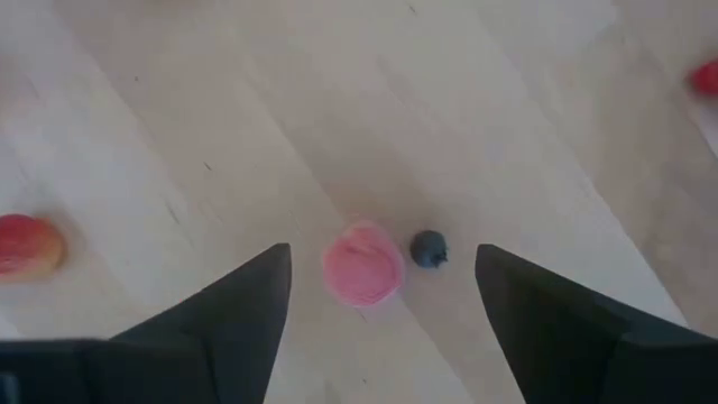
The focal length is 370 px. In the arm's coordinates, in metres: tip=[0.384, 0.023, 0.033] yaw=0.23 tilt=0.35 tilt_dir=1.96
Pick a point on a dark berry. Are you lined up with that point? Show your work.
Dark berry: at (427, 248)
Where the gripper would land: (391, 254)
Error right in the image ≈ 0.015 m
Error up in the image ≈ 0.000 m
Image right, in the arm's axes = (cos(yaw), sin(yaw)) = (cos(0.23), sin(0.23)) = (0.974, 0.228)
Image up, in the arm's axes = (-sin(yaw), cos(yaw)) = (-0.228, 0.974)
Move = error right * image right + error up * image up = 0.015 * (0.974, 0.228) + 0.000 * (-0.228, 0.974) = (0.015, 0.003) m
New position = tip + move = (0.384, 0.023) + (0.015, 0.003) = (0.399, 0.026) m
Length of the move = sqrt(0.015^2 + 0.003^2) = 0.015 m
Lined up (within 0.02 m)? 0.015 < 0.02, so yes
